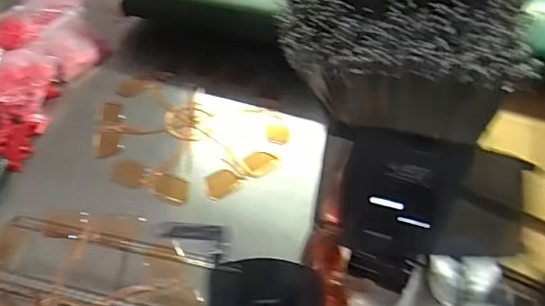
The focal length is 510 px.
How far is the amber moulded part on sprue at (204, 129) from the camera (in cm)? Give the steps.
Edge pixels: (98, 114), (278, 165)
Actual size ≈ 30.2 cm
Apparent size = sqrt((278 - 98)^2 + (165 - 114)^2) = 187 px
Distance = focal length * actual size / apparent size = 510 * 30.2 / 187 = 82.4 cm
